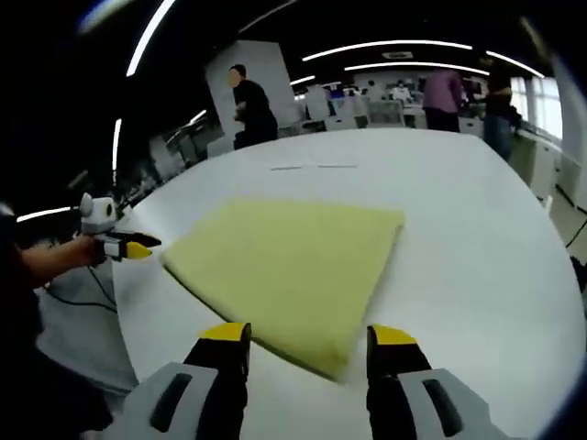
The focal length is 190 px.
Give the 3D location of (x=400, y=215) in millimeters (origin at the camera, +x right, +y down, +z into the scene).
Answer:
(135, -26, 244)

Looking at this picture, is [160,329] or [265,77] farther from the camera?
[265,77]

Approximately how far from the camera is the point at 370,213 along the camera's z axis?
10.24 inches

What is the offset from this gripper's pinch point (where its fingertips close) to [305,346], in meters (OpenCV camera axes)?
(-0.009, 0.037, 0.015)

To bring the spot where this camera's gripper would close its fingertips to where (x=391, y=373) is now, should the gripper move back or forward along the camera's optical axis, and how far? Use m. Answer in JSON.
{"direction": "back", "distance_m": 0.071}

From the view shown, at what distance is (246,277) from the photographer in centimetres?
22.4

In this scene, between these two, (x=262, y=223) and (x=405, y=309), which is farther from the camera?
(x=262, y=223)

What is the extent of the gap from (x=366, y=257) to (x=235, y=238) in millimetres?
202

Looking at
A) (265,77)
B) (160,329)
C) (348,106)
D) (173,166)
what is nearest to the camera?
(160,329)

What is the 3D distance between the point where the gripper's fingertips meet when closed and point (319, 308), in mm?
42

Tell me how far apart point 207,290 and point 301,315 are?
0.434ft

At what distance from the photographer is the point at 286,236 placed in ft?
0.877

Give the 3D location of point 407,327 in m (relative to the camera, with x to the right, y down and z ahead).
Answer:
(0.087, 0.078, 0.132)

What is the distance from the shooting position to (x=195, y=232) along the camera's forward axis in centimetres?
35.8

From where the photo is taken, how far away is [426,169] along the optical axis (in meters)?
0.337

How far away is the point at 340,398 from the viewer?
0.337ft

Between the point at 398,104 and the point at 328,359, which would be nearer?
the point at 328,359

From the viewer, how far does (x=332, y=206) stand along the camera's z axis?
29.8 cm

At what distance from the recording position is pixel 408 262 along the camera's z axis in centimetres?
18.4

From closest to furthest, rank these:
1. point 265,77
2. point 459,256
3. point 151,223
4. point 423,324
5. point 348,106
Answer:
point 423,324 < point 459,256 < point 151,223 < point 348,106 < point 265,77

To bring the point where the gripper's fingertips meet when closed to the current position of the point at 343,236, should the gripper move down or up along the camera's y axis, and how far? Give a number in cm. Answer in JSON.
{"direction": "up", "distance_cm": 5.4}

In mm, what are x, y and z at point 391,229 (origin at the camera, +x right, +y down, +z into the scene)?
(108, -6, 222)

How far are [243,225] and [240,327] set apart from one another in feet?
0.808

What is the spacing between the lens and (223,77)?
2.334 meters

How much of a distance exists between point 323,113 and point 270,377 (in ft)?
8.711

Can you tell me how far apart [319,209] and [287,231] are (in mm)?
64

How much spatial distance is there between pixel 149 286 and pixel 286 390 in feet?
1.007
